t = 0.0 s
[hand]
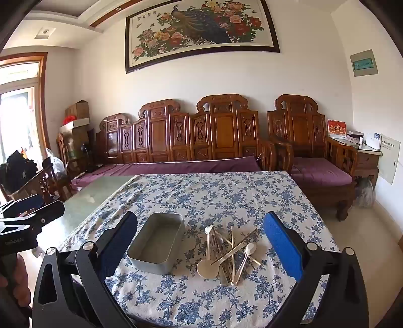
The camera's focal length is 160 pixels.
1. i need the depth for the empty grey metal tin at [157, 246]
about 0.42 m
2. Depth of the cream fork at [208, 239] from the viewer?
about 0.40 m
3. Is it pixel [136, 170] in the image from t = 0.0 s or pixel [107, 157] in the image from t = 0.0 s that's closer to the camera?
pixel [136, 170] in the image from t = 0.0 s
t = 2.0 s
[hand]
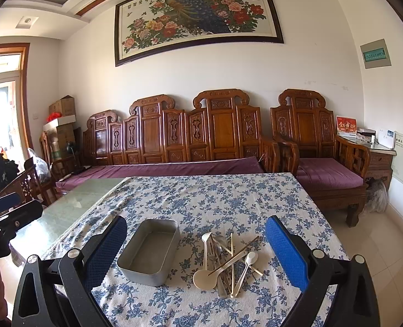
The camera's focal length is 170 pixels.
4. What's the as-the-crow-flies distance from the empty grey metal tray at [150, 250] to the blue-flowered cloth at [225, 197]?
about 0.38 m
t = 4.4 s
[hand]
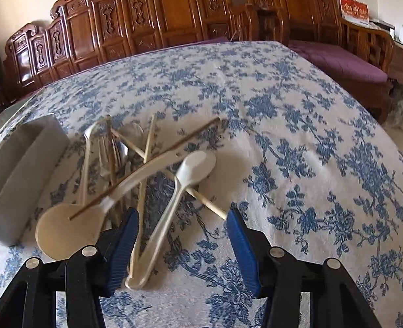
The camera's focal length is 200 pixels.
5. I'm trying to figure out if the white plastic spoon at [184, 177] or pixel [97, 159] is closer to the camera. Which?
the white plastic spoon at [184, 177]
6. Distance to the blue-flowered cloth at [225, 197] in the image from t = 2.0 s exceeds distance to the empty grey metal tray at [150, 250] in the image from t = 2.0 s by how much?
about 0.27 m
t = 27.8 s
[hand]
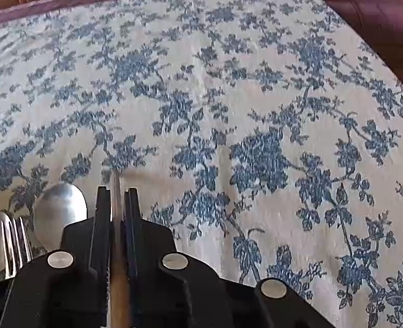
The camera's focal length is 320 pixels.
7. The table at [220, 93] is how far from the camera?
about 0.31 m
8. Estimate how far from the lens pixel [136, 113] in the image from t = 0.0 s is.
about 1.67 m
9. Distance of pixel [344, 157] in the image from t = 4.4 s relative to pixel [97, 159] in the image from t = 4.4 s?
about 0.30 m
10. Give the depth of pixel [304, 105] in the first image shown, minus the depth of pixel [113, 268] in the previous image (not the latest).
1.17 m
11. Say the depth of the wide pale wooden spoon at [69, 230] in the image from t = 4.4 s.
about 0.14 m
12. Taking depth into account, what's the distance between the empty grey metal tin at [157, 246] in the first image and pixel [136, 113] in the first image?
about 1.68 m
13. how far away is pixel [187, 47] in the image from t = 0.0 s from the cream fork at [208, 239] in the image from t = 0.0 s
about 1.76 m
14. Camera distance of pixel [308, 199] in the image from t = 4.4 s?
about 0.16 m
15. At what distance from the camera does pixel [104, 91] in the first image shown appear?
about 1.64 m
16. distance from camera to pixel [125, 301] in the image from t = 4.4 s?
about 0.12 m
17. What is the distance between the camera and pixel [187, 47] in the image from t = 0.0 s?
about 1.29 m
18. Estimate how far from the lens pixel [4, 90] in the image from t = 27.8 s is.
about 0.35 m
